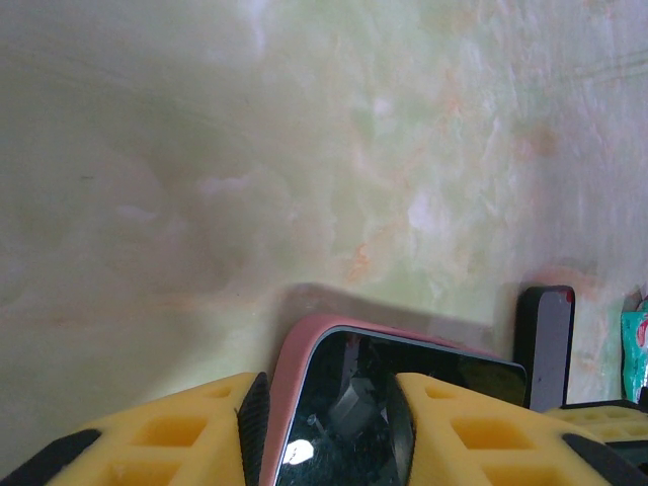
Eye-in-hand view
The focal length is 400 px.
For alignment with the pink case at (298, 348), what lateral step should the arm take (centimetres)? Answer in a sentence.
The horizontal offset in the image from the tool tip to the pink case is 0.9 cm to the left.
What is the two-direction offset between the gripper axis and the phone at (329, 434) (centimetres)? Answer in a sentence.
The planar move that aligns the end effector with the phone at (329, 434) is 0.0 cm to the right and 3.6 cm down.
Along the approach direction, how far is the pink case past the fingertips (centimetres)? Answer in a sentence.
Projected onto the approach axis, the distance from the fingertips to the pink case comes to 1.6 cm.
From the fingertips, how far forward (along the gripper axis) is the phone at (329, 434) (centimetres)? Answer in a sentence.
To be level with the phone at (329, 434), the gripper must still advance 0.7 cm.
